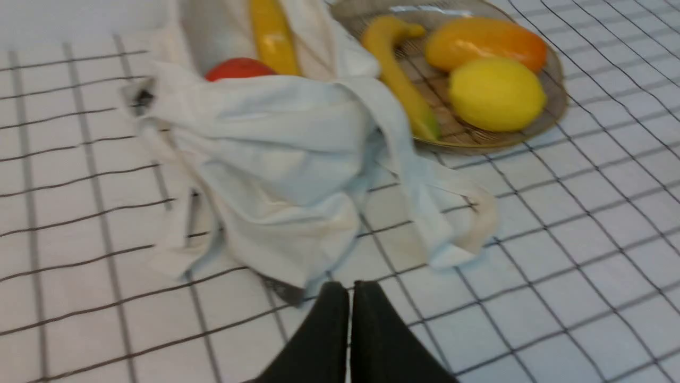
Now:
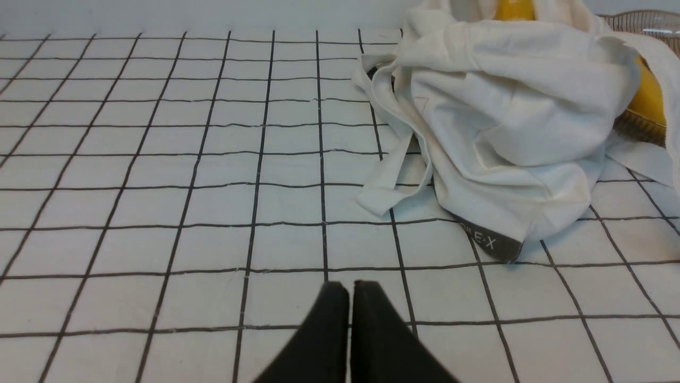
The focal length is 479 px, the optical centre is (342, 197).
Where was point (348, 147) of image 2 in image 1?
[130, 202]
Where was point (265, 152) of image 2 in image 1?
[38, 226]
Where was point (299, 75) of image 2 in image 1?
[56, 112]
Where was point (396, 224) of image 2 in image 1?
[194, 284]
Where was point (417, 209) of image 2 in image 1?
[212, 262]
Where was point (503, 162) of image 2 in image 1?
[280, 198]
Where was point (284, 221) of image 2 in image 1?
[75, 313]
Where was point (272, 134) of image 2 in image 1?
[41, 201]
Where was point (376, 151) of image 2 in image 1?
[161, 199]
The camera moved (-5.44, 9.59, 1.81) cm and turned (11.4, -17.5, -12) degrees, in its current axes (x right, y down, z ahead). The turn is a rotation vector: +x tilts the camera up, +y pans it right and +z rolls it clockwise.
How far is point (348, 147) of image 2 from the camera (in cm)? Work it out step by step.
Match in image 1: (130, 202)
Lens distortion: small
Corrected for the turn = (130, 202) rotated by (-11.4, 17.5, 12) degrees = (280, 267)
Parallax in y = 267 - 147 = 120 px
Pixels from centre = 267 - 197 = 70 px
Depth = (focal length × move down - pixels from centre × move ahead) / parallax = (479 × 9.59 - 70 × 1.81) / 120 = (4593.61 - 126.7) / 120 = 4466.91 / 120 = 37.2 cm
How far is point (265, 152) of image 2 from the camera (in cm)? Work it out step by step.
Match in image 1: (38, 226)
Lens distortion: small
Corrected for the turn = (38, 226) rotated by (-11.4, 17.5, 12) degrees = (202, 270)
Parallax in y = 270 - 152 = 118 px
Pixels from centre = 270 - 197 = 73 px
Depth = (focal length × move down - pixels from centre × move ahead) / parallax = (479 × 9.59 - 73 × 1.81) / 118 = (4593.61 - 132.13) / 118 = 4461.48 / 118 = 37.8 cm
